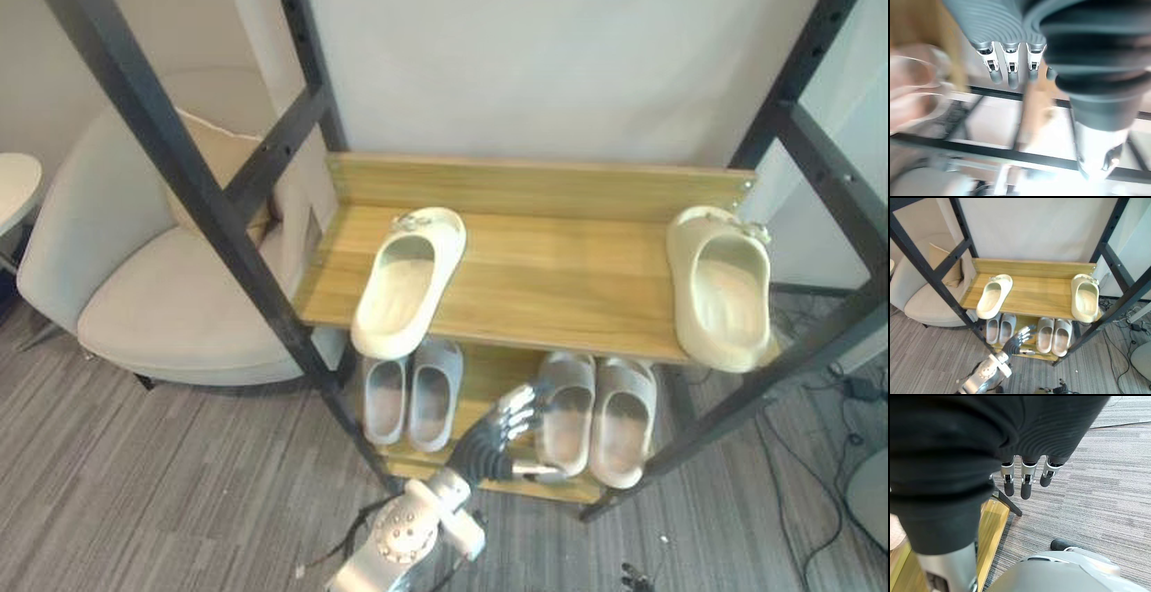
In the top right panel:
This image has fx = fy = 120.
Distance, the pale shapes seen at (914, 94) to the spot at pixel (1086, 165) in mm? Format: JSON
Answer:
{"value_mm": 387}
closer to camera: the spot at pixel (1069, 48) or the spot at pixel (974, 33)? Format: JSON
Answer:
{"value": "spot at pixel (1069, 48)"}
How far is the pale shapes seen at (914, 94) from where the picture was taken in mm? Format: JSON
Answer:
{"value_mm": 295}
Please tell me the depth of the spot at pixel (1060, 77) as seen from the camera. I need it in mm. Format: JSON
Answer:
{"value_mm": 73}
